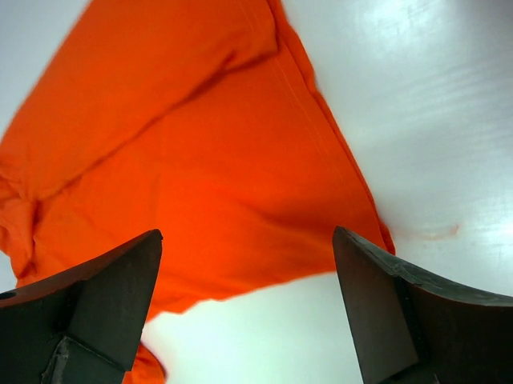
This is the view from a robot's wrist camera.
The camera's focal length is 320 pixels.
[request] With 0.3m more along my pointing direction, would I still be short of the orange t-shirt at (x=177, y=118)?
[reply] No.
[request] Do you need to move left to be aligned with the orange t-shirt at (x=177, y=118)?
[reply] Yes.
